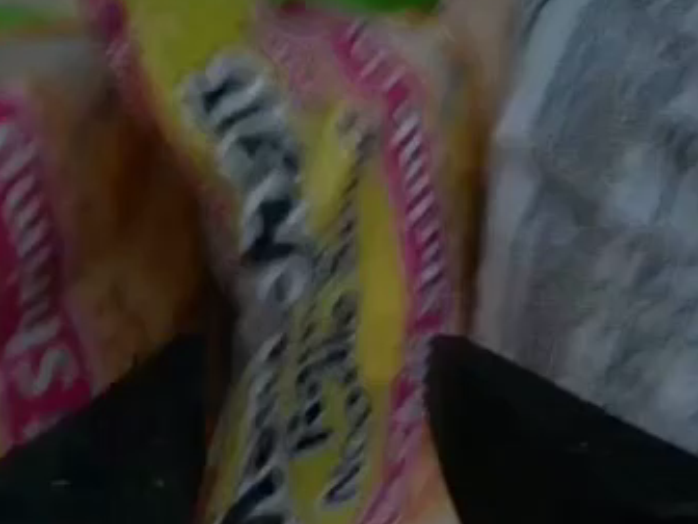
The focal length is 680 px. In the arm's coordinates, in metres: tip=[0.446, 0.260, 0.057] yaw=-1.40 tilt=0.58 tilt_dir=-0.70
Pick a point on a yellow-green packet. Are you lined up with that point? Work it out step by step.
Yellow-green packet: at (298, 285)
Spot straight below the gripper: (316, 363)
Error right in the picture ≈ -0.006 m
Error up in the picture ≈ 0.013 m
Picture right, in the arm's axes = (cos(yaw), sin(yaw)) = (cos(-1.40), sin(-1.40)) = (0.170, -0.985)
Picture up, in the arm's axes = (-sin(yaw), cos(yaw)) = (0.985, 0.170)
Move = error right · picture right + error up · picture up = -0.006 · (0.170, -0.985) + 0.013 · (0.985, 0.170) = (0.012, 0.008) m
Goal = tip + move = (0.446, 0.260) + (0.012, 0.008) = (0.458, 0.268) m
Length of the move = √(0.012² + 0.008²) = 0.014 m
Lined up (within 0.02 m)? 0.014 < 0.02, so yes
